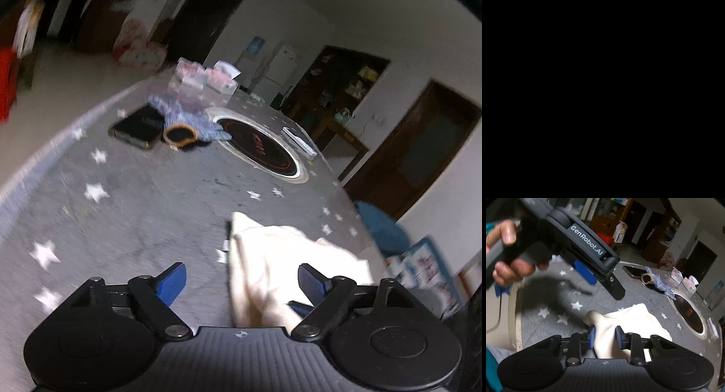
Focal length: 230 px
- how far is it the brown cuff at (193,134) to the blue chair at (383,226)
- 1.33 m
- how far is it the cream cloth at (271,259) to the round black cooktop at (259,146)
- 0.37 m
- how far is it the grey star-patterned table cover at (126,211) to the spot at pixel (161,58)
- 3.39 m
- how far is it the spot at pixel (340,130) to the black phone at (137,126)
- 2.32 m
- how far is it the spot at pixel (286,94) to the spot at pixel (360,46)
- 1.94 m
- how far is it the spot at pixel (342,44) to the spot at pixel (264,350)
- 5.06 m
- What distance separates the spot at pixel (360,46) from the camera?
- 2.75 m
- How far from the camera would you say the grey star-patterned table cover at (126,211) is?
- 0.21 m
